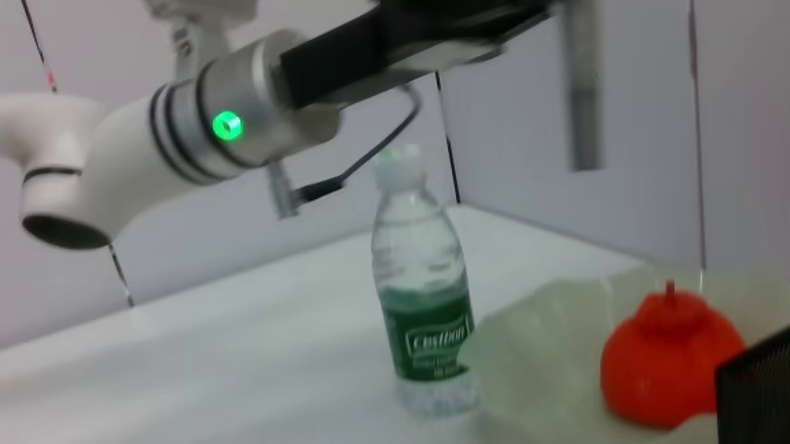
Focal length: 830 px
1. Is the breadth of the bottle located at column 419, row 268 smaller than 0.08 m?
yep
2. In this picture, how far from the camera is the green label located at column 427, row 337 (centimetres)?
The camera is 53.2 cm from the green label located at column 427, row 337.
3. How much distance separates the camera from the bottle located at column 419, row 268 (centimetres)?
51.9 cm from the camera.
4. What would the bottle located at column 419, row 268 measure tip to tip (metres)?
0.178 m, roughly.
